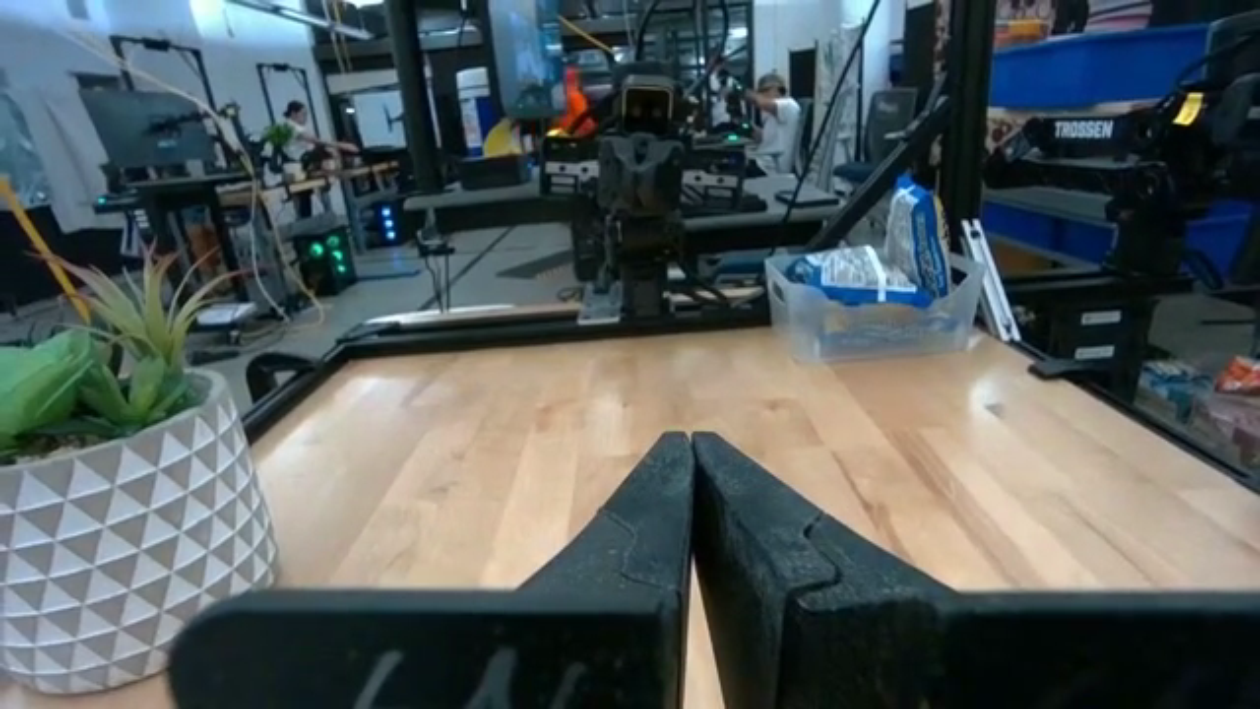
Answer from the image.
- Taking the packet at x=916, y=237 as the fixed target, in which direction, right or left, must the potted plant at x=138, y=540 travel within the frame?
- right
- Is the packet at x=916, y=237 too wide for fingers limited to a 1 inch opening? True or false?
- true
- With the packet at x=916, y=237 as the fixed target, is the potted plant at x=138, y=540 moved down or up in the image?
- up
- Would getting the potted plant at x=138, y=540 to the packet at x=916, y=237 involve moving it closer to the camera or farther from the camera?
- farther
